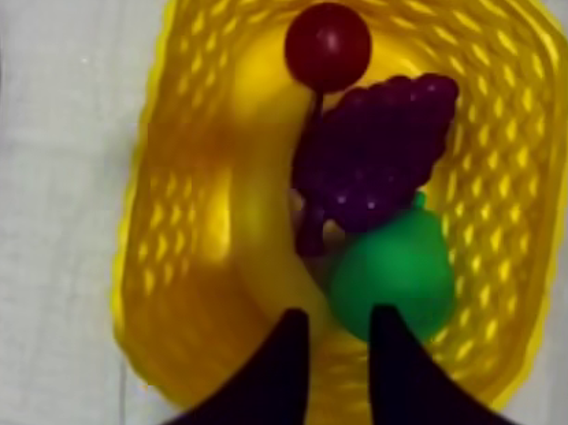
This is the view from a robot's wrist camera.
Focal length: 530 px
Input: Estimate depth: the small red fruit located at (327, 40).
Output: 0.260m
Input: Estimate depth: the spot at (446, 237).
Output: 0.289m
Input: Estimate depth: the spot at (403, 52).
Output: 0.295m
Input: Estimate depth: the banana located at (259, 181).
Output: 0.275m
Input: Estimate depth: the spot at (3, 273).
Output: 0.286m
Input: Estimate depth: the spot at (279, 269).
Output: 0.273m
